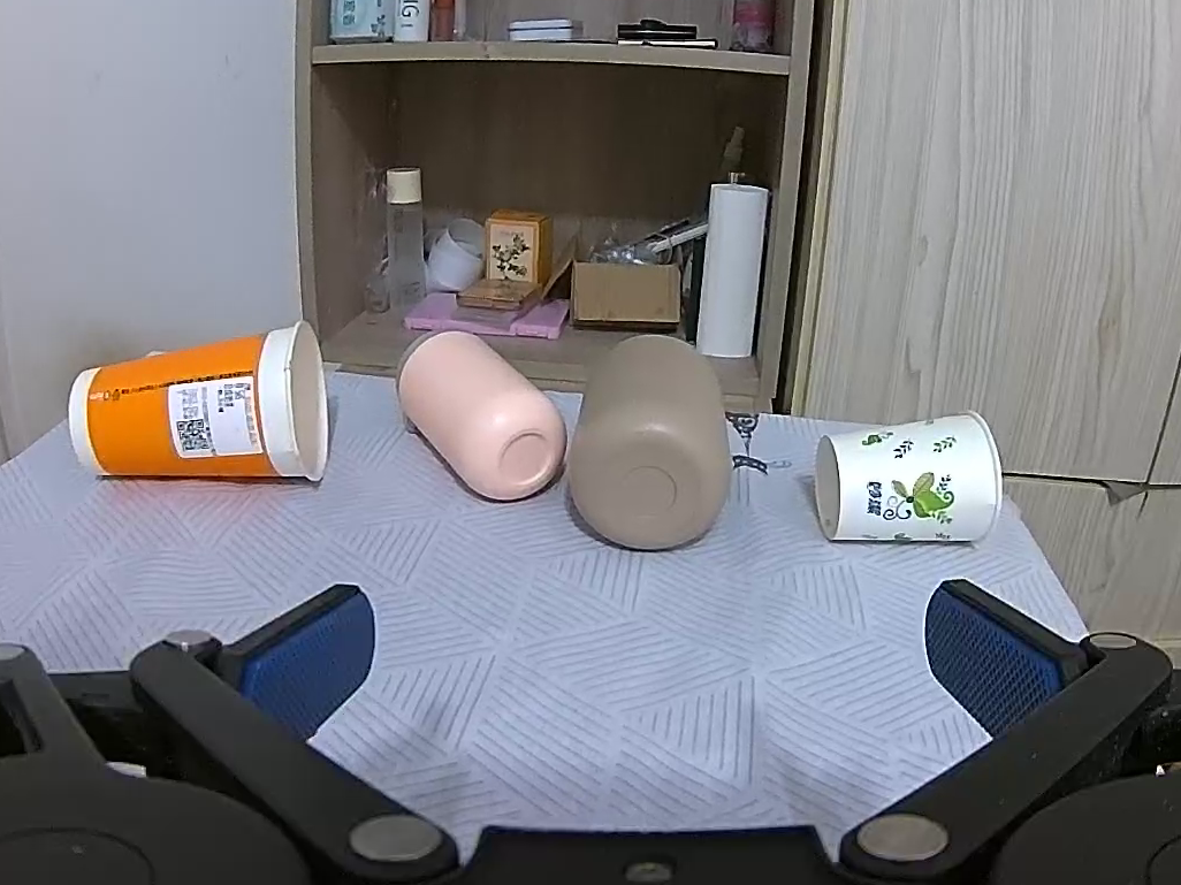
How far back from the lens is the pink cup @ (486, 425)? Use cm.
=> 40.6cm.
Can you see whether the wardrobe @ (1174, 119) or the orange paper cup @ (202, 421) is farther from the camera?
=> The wardrobe.
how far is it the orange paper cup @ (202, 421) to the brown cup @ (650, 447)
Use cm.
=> 22.0cm.
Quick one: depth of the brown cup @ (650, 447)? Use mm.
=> 370mm.
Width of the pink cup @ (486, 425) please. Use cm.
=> 6.0cm.
